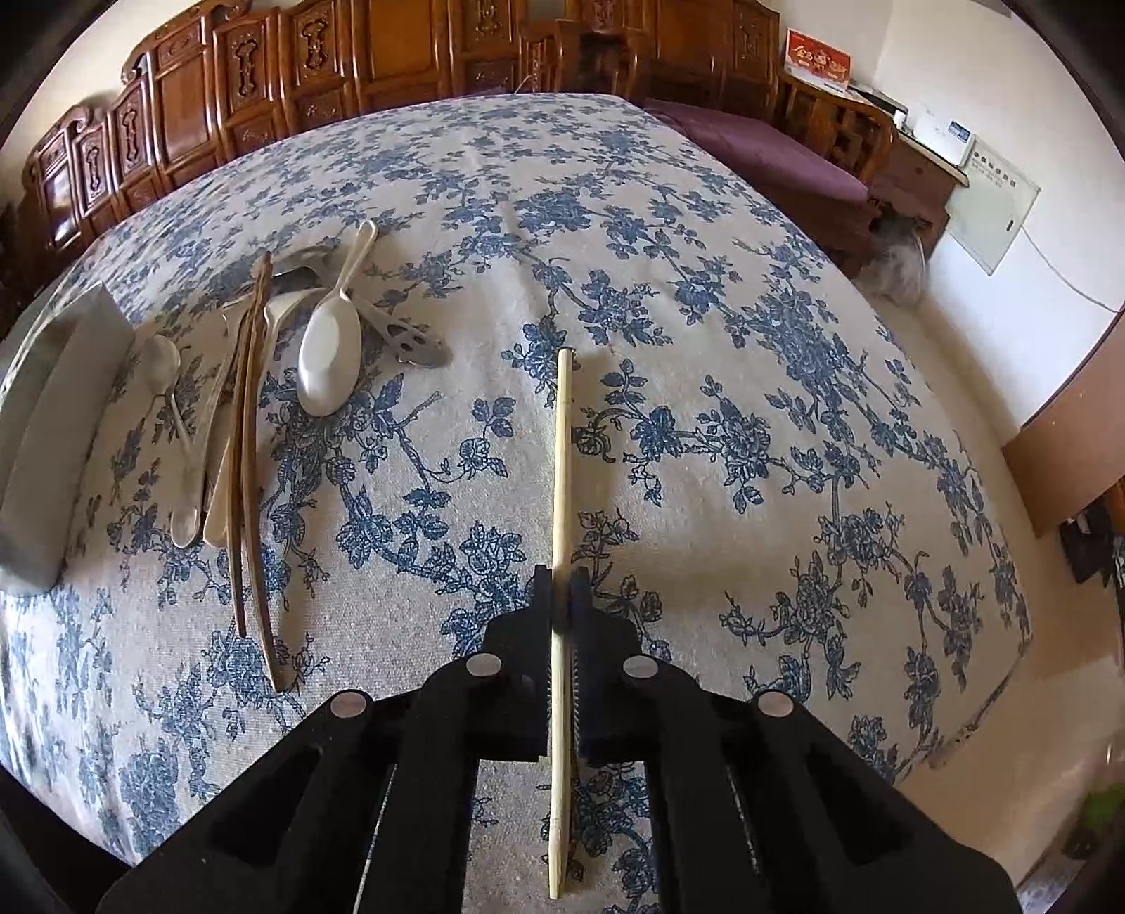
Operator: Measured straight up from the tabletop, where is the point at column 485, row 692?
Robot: It's 0.047 m up.
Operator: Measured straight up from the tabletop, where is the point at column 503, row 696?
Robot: It's 0.046 m up.
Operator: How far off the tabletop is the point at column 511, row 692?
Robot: Its height is 0.046 m.
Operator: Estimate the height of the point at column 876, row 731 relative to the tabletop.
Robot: Its height is 0.000 m.
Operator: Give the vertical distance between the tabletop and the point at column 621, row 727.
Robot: It's 0.051 m up.
